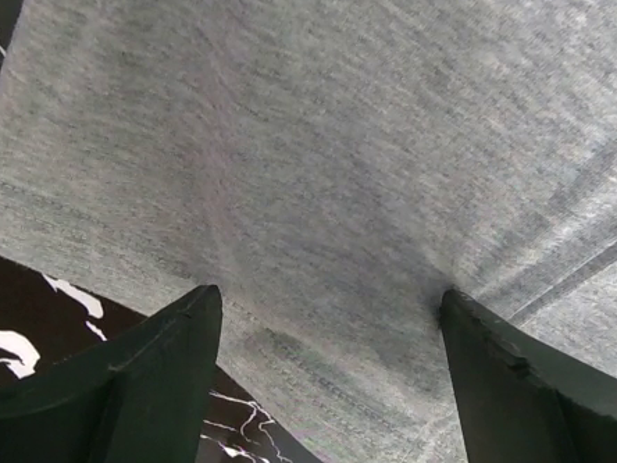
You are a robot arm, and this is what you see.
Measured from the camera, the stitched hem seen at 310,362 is seven inches away.
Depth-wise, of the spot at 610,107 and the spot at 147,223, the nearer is the spot at 610,107.
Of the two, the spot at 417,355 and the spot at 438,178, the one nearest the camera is the spot at 438,178.
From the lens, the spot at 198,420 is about five inches away.
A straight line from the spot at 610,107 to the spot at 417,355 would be three inches long.
